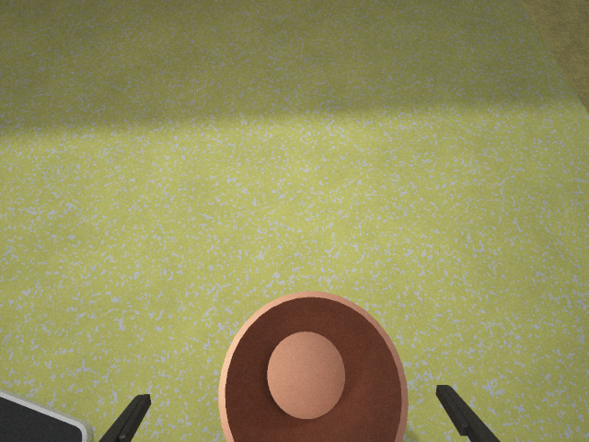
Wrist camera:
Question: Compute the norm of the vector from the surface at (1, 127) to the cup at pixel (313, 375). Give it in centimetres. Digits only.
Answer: 38.5

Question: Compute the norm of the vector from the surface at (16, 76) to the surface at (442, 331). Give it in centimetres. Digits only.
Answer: 50.0

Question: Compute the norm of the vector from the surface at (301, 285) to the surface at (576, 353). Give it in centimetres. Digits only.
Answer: 21.1

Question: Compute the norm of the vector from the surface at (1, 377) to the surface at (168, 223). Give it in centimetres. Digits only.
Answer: 15.7

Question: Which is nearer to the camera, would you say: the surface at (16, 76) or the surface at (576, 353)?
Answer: surface at (576, 353)

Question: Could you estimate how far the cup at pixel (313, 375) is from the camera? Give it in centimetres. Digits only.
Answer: 21.1

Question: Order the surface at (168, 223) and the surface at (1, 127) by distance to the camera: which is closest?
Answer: surface at (168, 223)

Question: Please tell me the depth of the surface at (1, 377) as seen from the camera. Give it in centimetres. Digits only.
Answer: 21.3

